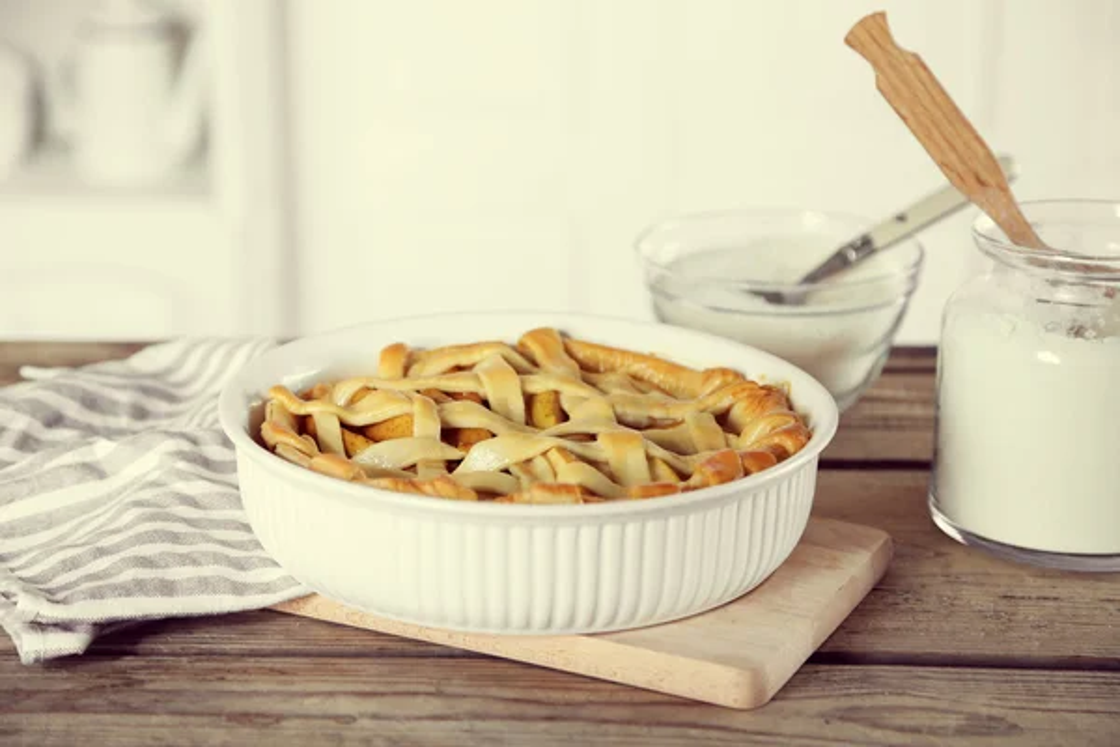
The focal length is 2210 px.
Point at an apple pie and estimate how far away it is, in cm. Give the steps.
Pixel: (536, 422)
Edge pixels: (264, 422), (809, 430)
Apparent size = sqrt((809 - 264)**2 + (430 - 422)**2) = 545 px
True size ~ 26.5 cm
Depth = focal length * true size / apparent size = 2210 * 26.5 / 545 = 107.5 cm
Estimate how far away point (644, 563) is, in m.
0.97
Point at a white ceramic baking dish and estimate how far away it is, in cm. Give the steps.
Pixel: (518, 536)
Edge pixels: (243, 492), (803, 520)
Apparent size = sqrt((803 - 243)**2 + (520 - 492)**2) = 561 px
True size ~ 24.9 cm
Depth = focal length * true size / apparent size = 2210 * 24.9 / 561 = 98.1 cm
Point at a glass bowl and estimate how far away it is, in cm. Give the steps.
Pixel: (771, 262)
Edge pixels: (637, 247), (898, 322)
Apparent size = sqrt((898 - 637)**2 + (322 - 247)**2) = 272 px
True size ~ 15.6 cm
Depth = focal length * true size / apparent size = 2210 * 15.6 / 272 = 126.8 cm
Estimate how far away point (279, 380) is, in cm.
113.2
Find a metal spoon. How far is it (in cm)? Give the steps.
Pixel: (883, 236)
Edge pixels: (770, 301), (1014, 161)
Apparent size = sqrt((1014 - 770)**2 + (301 - 161)**2) = 281 px
True size ~ 16.4 cm
Depth = focal length * true size / apparent size = 2210 * 16.4 / 281 = 129.0 cm
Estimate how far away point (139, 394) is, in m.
1.30
